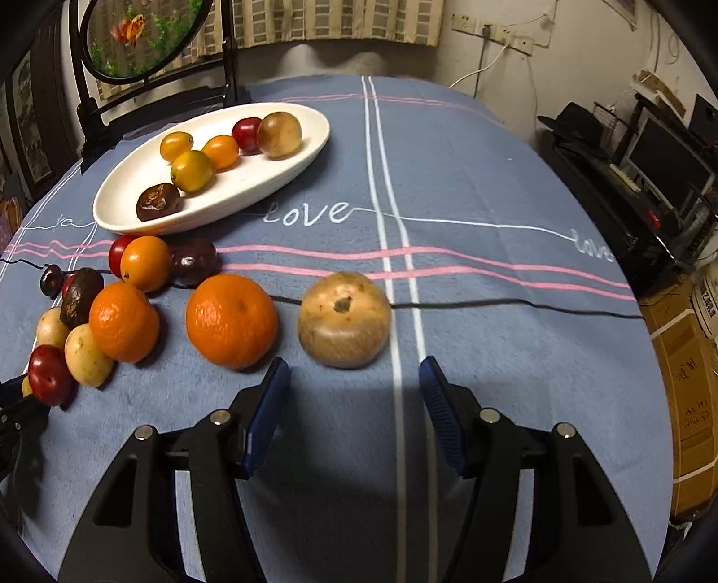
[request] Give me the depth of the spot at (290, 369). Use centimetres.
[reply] 13cm
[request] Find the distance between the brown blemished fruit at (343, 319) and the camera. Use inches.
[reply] 5in
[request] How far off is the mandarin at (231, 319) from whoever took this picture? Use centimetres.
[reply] 10cm
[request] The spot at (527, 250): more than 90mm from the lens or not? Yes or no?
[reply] yes
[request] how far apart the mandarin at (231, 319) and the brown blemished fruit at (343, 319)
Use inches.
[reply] 2in
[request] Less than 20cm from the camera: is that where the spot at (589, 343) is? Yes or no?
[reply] yes
